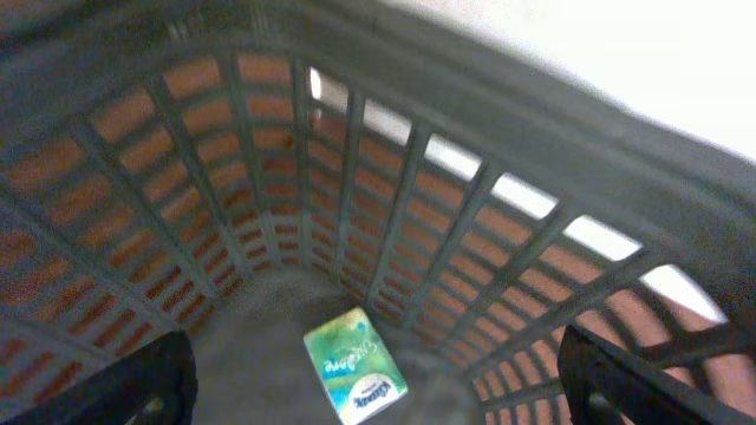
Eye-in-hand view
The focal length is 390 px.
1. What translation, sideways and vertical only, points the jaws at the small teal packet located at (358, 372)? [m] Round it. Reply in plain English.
The move is 0.02 m to the left and 0.17 m down.
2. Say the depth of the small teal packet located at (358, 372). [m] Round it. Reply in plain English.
The depth is 0.29 m.
